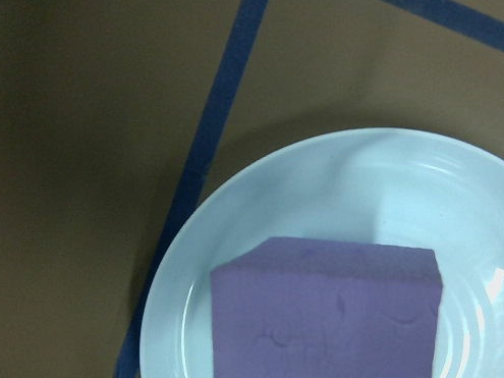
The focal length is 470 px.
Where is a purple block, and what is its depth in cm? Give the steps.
Pixel: (326, 352)
Endpoints: (213, 360), (432, 360)
Size in the image = 432 - 213 = 219 px
Actual size ≈ 6.0 cm
Distance from the camera = focal length * actual size / size in the image = 470 * 6.0 / 219 = 12.9 cm
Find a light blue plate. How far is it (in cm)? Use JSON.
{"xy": [499, 251], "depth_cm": 21.4}
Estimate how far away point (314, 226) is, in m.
0.214
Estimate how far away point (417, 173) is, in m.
0.204
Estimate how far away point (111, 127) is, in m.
0.211
